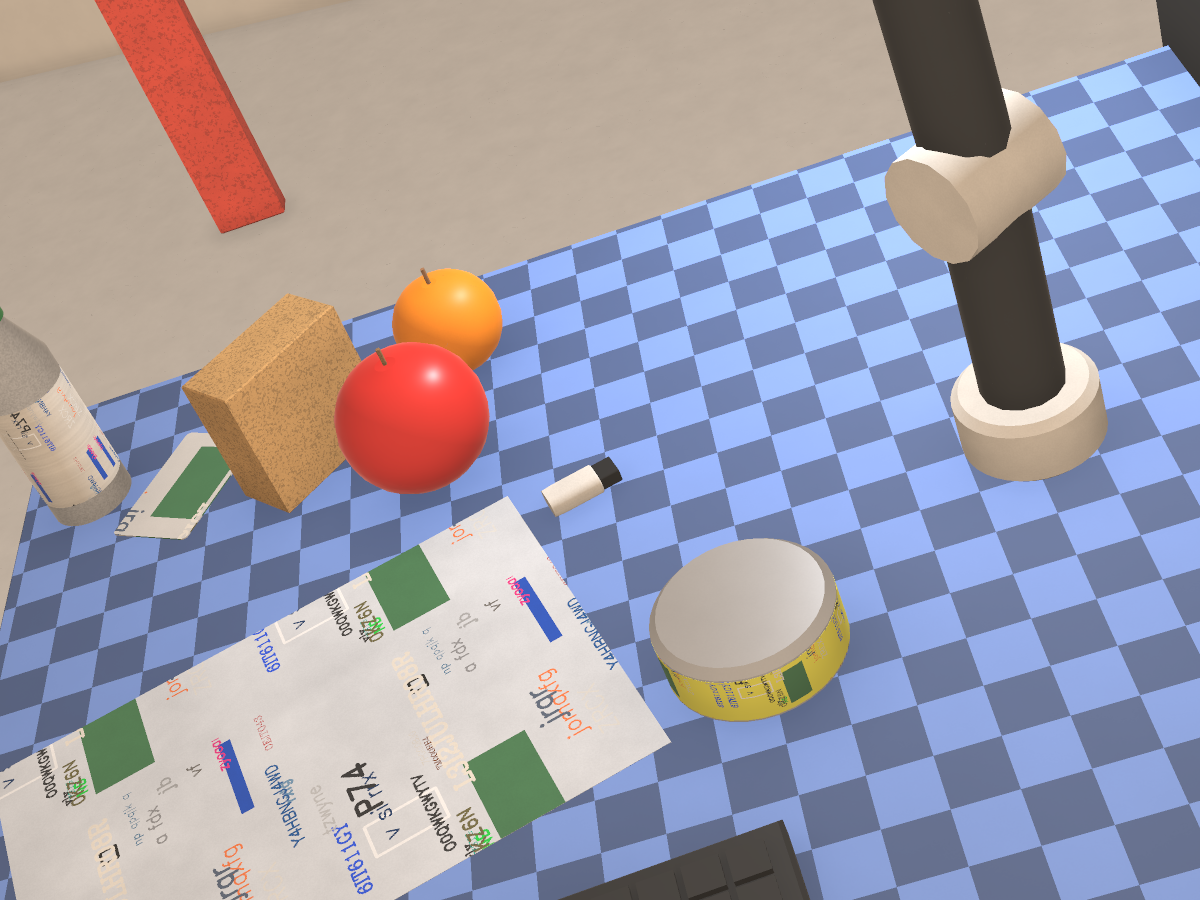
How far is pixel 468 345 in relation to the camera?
1.046 m

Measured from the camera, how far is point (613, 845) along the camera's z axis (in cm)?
78.5

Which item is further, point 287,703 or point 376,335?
point 376,335

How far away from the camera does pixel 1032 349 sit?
0.832 m

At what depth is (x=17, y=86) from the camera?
3.967m

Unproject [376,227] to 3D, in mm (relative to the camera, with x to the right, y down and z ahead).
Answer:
(-362, -361, 3031)

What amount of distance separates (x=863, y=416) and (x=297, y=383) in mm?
306

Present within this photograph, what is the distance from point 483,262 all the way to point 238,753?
6.542ft

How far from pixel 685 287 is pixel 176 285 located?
2167mm

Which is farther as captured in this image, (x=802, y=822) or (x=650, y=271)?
(x=650, y=271)

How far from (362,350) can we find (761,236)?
250 mm

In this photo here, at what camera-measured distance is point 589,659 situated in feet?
2.860

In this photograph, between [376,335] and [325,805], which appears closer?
[325,805]

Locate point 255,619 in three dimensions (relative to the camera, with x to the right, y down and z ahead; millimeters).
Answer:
(-179, 88, 972)

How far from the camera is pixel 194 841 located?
34.06 inches

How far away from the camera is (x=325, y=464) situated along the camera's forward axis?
104.2 cm

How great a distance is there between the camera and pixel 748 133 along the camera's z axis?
9.456 feet
